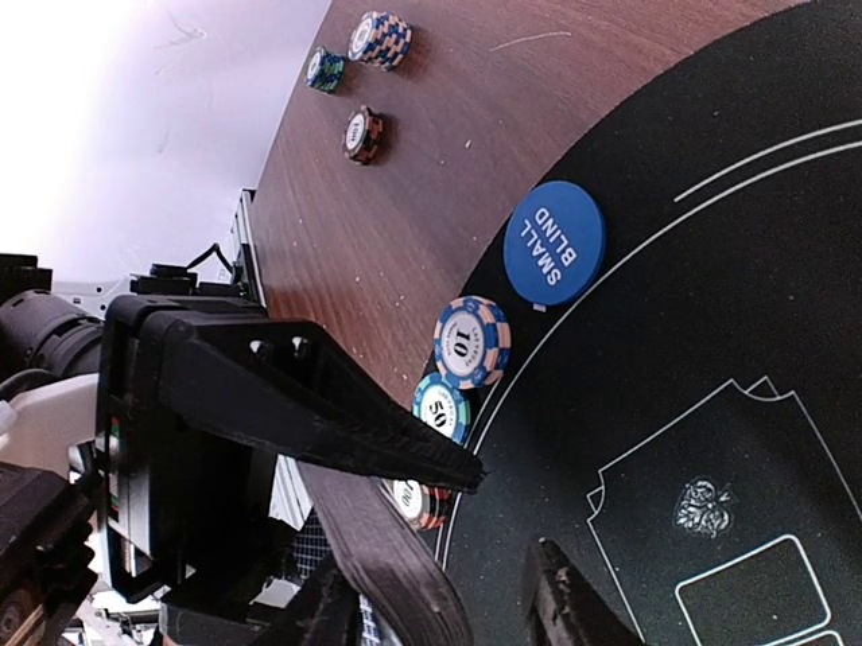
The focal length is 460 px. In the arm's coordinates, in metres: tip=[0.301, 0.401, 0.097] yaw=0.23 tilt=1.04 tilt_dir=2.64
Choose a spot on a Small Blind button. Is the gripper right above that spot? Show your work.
Small Blind button: pixel (554, 242)
Spot straight below the gripper: (624, 503)
Gap right in the picture ≈ -0.019 m
Gap up in the picture ≈ 0.097 m
Picture right, in the arm's axes = (cos(yaw), sin(yaw)) = (cos(0.23), sin(0.23)) = (0.974, 0.228)
Picture up, in the arm's axes = (-sin(yaw), cos(yaw)) = (-0.228, 0.974)
Move = gap right × picture right + gap up × picture up = -0.019 × (0.974, 0.228) + 0.097 × (-0.228, 0.974) = (-0.041, 0.090) m
Target = tip + move = (0.301, 0.401) + (-0.041, 0.090) = (0.260, 0.491) m
Distance to move = √((-0.041)² + 0.090²) = 0.099 m
Lined up (within 0.02 m)? 0.099 ≥ 0.02, so no
